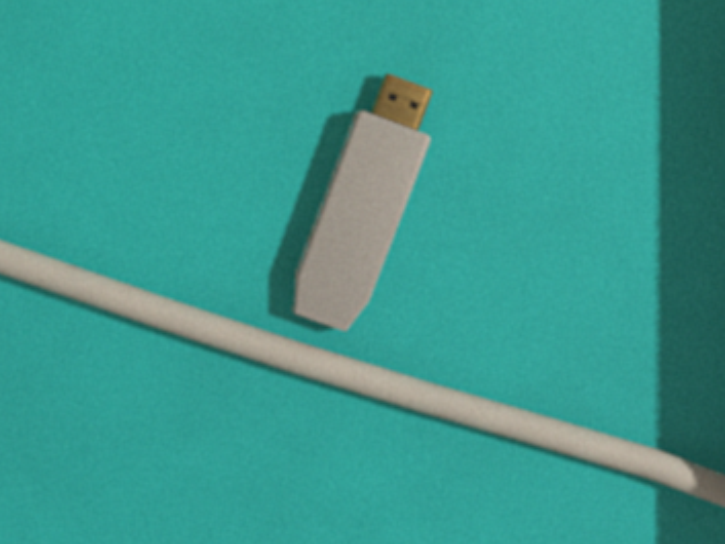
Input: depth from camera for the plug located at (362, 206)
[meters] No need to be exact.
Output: Around 0.21 meters.
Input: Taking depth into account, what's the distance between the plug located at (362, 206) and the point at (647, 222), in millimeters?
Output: My estimate is 48 millimeters.
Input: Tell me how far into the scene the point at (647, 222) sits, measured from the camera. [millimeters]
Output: About 222 millimeters.
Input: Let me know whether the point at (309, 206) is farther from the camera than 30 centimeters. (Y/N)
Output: N
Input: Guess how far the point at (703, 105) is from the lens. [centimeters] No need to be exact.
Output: About 22 centimeters.
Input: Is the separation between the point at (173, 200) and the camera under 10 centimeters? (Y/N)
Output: N
